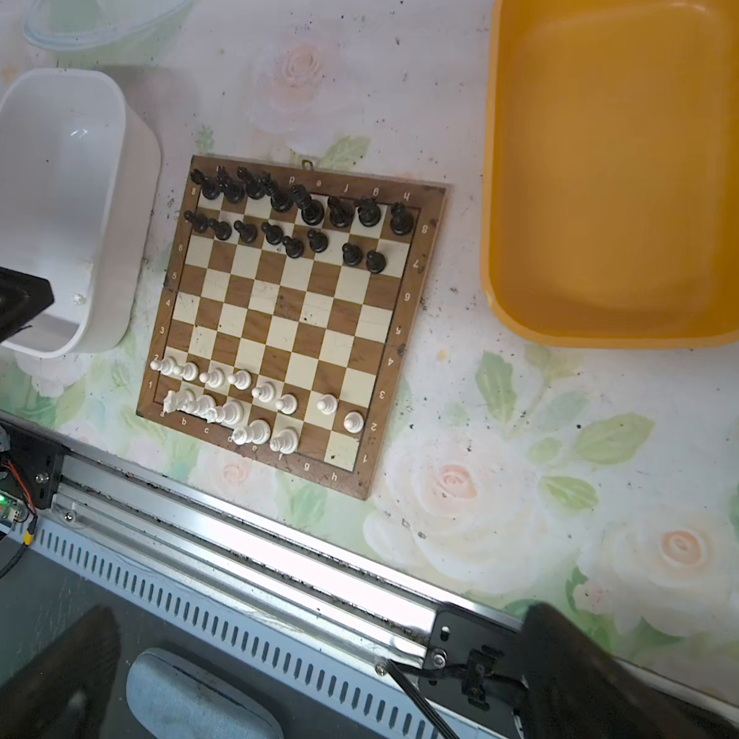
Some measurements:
> Horizontal direction for moving the board at pixel (308, 321) to the yellow tray at pixel (658, 106)? (left/right)
Right
> Horizontally in the photo, is the path from the yellow tray at pixel (658, 106) to the white chessmen at pixel (284, 442) to the right or to the left?
Left
> which way does the black chessmen at pixel (403, 219) need to move to get to the yellow tray at pixel (658, 106)? left or right?
Right
> The white chessmen at pixel (284, 442) doesn't move. Which direction in the frame, up or down, does the yellow tray at pixel (658, 106) have to travel to reach it?
Down
> Please state whether the board at pixel (308, 321) is down or up from the yellow tray at pixel (658, 106) in the image frame.
Down
> Judging by the image, which way, down or up, should the black chessmen at pixel (403, 219) go to reach the yellow tray at pixel (658, 106)?
Up
